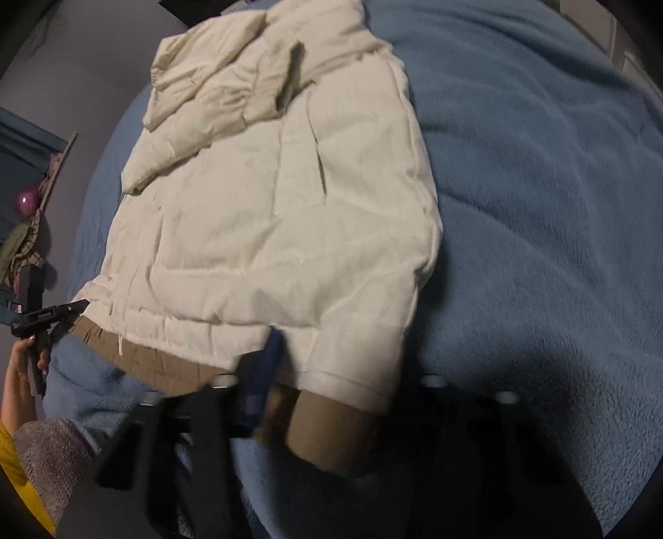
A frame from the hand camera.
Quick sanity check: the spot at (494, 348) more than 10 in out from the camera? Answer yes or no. no
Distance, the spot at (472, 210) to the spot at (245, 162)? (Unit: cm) It's about 17.2 cm.
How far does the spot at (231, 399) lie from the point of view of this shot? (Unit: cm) The spot at (231, 399) sits about 7.4 cm away.
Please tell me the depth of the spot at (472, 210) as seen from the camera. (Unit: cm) I'd estimate 13.3 cm.
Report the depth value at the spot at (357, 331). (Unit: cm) 9.7 cm, roughly.
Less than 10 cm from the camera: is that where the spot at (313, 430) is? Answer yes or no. yes
